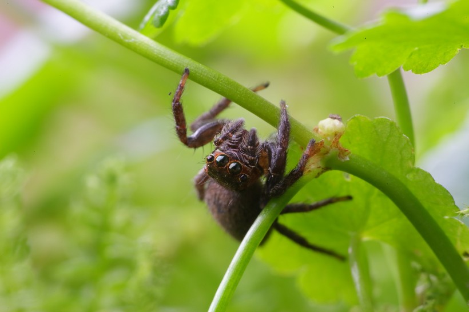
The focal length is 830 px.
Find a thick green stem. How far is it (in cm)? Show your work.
Pixel: (251, 246)
Edge pixels: (210, 311), (309, 174)
Size in the image = sqrt((309 - 210)**2 + (311 - 174)**2) = 169 px
Real size ~ 1.0 cm
Depth = focal length * real size / size in the image = 830 * 1.0 / 169 = 4.9 cm
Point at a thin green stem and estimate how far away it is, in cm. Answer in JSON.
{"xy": [401, 104], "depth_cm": 5.7}
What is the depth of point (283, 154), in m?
0.058
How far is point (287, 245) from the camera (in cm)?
6.7
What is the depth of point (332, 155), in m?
0.052
